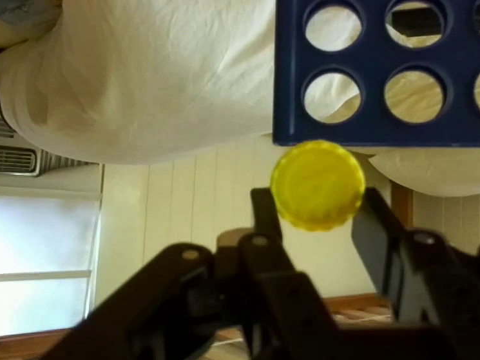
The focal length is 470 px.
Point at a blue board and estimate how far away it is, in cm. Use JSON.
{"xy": [459, 26], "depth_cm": 19.5}
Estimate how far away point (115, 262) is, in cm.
127.2
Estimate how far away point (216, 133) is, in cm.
57.3
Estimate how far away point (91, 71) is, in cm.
46.9
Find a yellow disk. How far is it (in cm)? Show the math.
Location: (317, 186)
Edge pixels: (304, 143), (333, 228)
Size in the image = √((333 - 304)² + (228 - 143)²) = 90 px
Actual size ≈ 3.1 cm
Distance from the camera = focal length · actual size / size in the image = 470 · 3.1 / 90 = 16.2 cm
